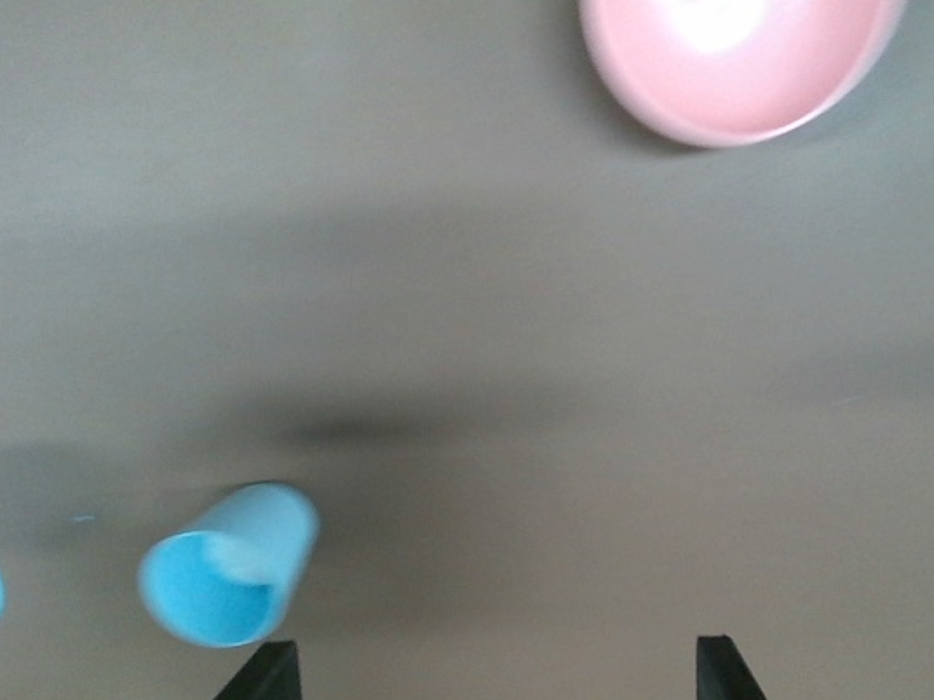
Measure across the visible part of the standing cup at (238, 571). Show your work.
True span ≈ 10.9 cm
Endpoints: (161, 624), (318, 518)
Apparent span = √((318 − 161)² + (624 − 518)²) = 189 px
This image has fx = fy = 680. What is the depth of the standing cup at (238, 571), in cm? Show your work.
Distance from the camera = focal length × true span / apparent span = 680 × 10.9 / 189 = 39.2 cm
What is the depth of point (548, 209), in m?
0.38
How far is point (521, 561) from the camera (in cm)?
45.6
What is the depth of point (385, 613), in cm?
47.6
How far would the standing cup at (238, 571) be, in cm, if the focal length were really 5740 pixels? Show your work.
Distance from the camera = focal length × true span / apparent span = 5740 × 10.9 / 189 = 331.0 cm
